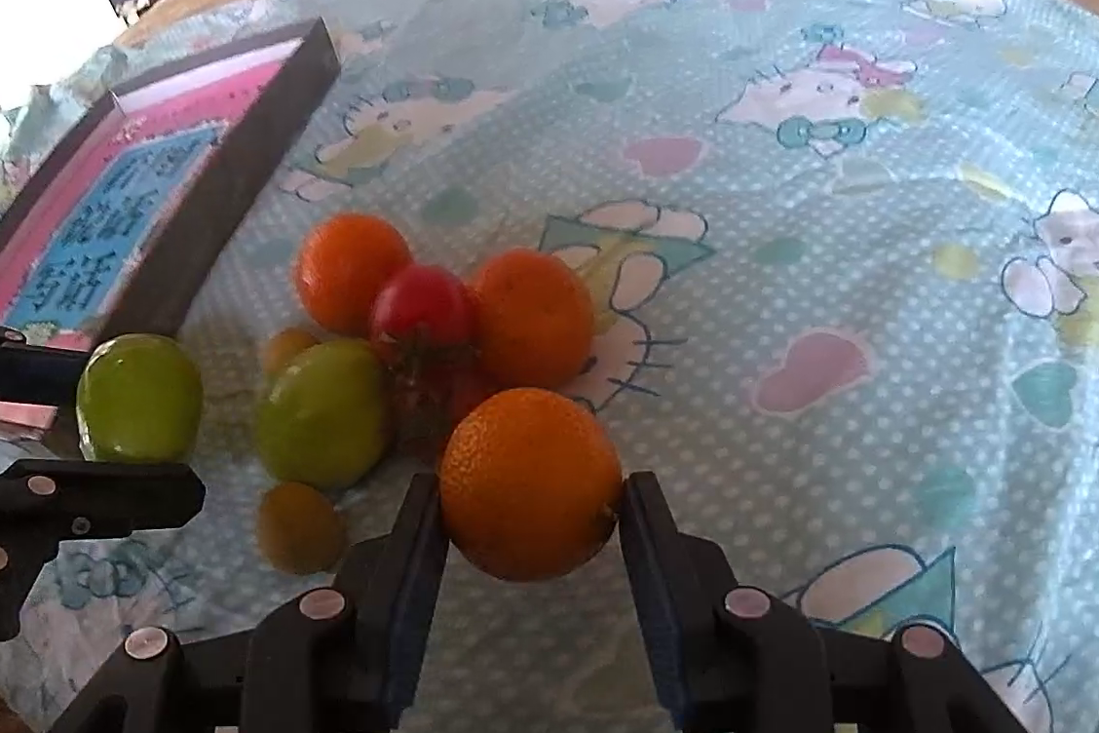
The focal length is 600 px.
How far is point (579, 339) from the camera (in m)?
0.173
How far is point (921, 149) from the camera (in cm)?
21.1
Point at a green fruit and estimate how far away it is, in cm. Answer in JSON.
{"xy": [324, 421], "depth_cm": 16.0}
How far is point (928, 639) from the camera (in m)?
0.061
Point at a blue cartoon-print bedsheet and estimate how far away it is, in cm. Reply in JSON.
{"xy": [952, 333], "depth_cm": 15.4}
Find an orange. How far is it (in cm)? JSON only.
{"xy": [530, 470], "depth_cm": 10.4}
